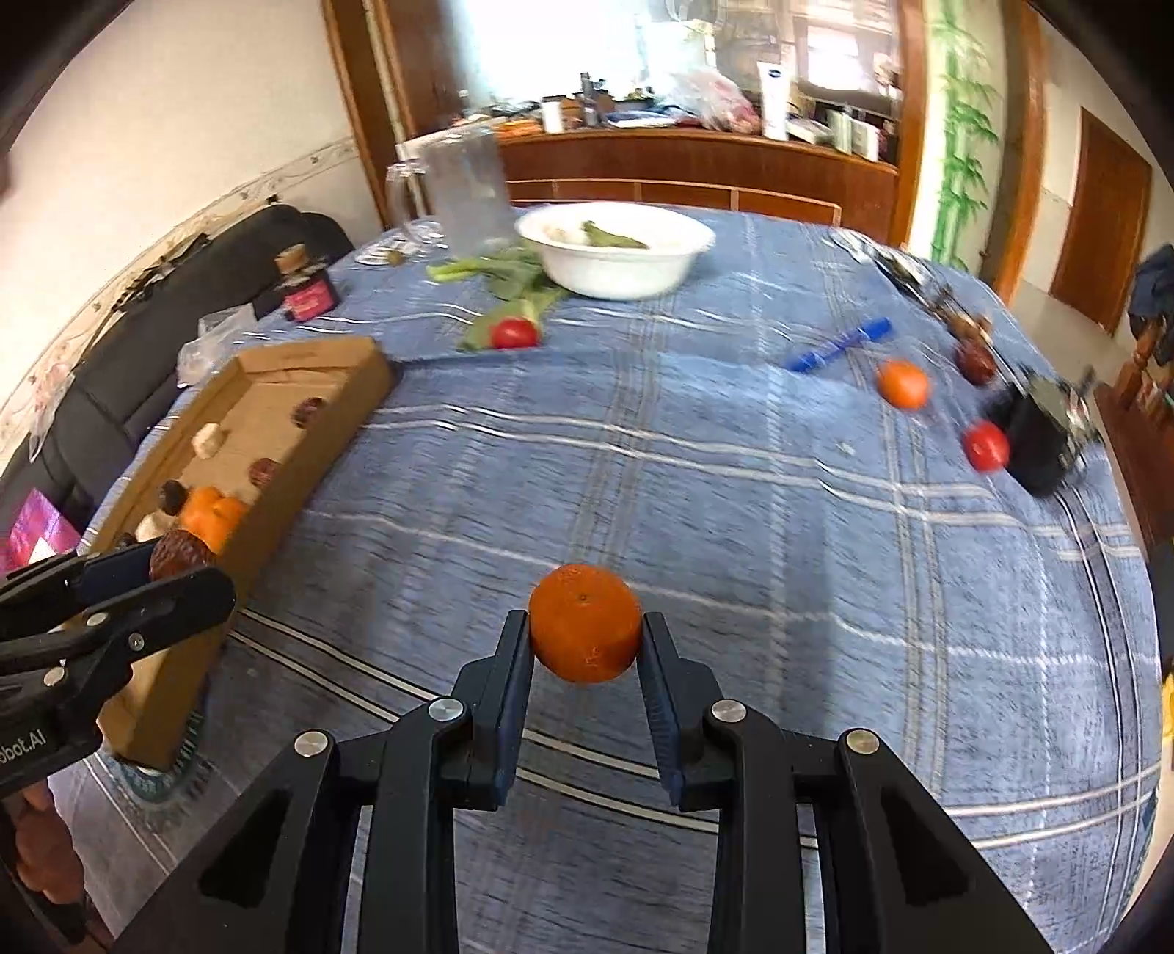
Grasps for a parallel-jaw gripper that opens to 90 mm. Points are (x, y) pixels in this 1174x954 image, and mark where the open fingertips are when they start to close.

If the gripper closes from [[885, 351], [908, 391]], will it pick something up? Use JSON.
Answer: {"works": false, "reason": "finger_hits_object"}

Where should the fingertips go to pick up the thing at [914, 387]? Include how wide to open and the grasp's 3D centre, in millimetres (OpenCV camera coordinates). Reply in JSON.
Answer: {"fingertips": [[861, 356], [944, 421]], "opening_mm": 71, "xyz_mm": [201, -74, 221]}

